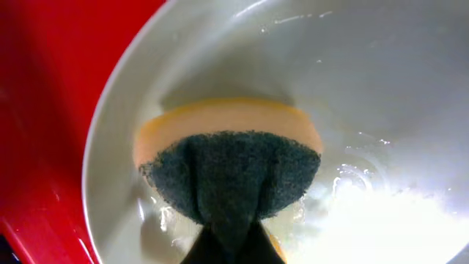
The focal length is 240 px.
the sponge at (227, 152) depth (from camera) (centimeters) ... 8.0
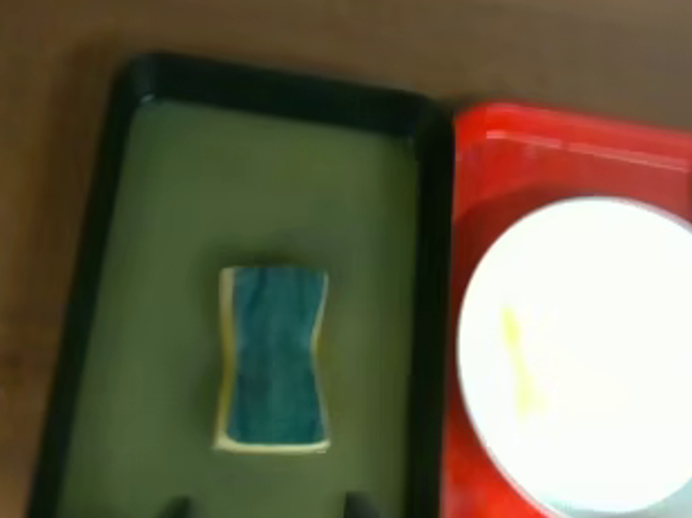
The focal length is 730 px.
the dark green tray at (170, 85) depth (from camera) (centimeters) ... 41.0
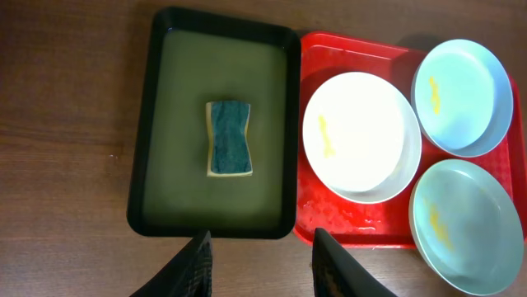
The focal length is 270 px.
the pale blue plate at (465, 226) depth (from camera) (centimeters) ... 40.6
